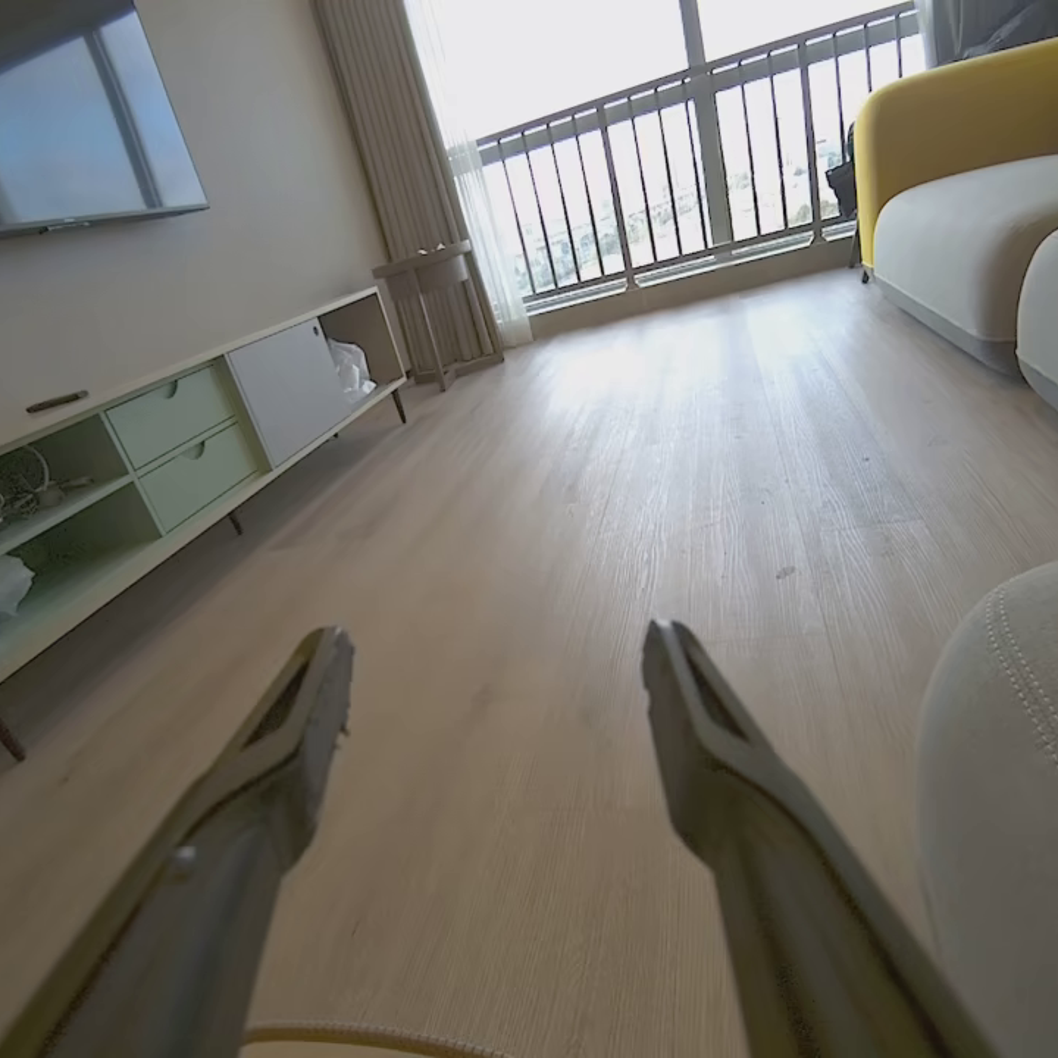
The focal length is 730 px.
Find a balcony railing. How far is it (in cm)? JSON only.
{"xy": [698, 152], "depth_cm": 300.8}
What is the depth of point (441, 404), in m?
2.697
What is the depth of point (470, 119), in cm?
315.3
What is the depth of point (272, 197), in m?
2.525
